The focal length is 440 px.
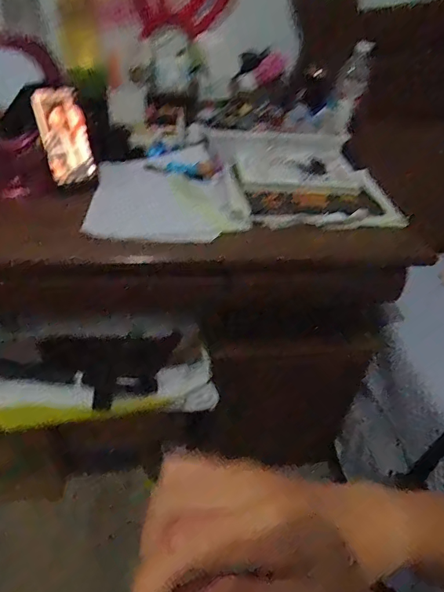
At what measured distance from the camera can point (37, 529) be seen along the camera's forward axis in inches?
38.02

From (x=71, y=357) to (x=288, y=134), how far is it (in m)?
0.595

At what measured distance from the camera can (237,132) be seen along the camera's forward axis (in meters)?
0.878

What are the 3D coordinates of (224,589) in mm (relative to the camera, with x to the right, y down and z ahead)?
(1, 136, 203)

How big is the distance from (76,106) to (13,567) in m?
0.933

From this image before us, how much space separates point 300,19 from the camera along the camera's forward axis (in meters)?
0.934

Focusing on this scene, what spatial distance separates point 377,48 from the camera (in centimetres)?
86.1

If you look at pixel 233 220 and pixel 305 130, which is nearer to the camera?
pixel 233 220

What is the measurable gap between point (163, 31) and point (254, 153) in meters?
0.320

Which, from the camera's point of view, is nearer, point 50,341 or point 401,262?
point 401,262

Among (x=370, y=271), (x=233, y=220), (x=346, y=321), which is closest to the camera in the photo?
(x=233, y=220)

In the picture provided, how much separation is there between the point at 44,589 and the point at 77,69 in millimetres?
1087

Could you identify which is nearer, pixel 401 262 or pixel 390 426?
pixel 401 262

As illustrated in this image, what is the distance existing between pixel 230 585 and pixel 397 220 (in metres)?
0.647

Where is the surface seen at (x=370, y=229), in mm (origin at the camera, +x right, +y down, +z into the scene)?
(247, -110, 731)

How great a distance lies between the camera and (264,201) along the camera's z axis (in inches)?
29.79

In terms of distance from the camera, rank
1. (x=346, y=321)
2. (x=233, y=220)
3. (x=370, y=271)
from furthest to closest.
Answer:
1. (x=346, y=321)
2. (x=370, y=271)
3. (x=233, y=220)

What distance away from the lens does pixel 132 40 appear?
87.6 cm

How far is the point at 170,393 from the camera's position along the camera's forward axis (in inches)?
32.28

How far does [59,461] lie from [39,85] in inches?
30.67

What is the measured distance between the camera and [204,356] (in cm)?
81.1

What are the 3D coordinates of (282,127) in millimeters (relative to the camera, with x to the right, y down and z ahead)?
(117, -326, 849)

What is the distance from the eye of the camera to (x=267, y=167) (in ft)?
2.701
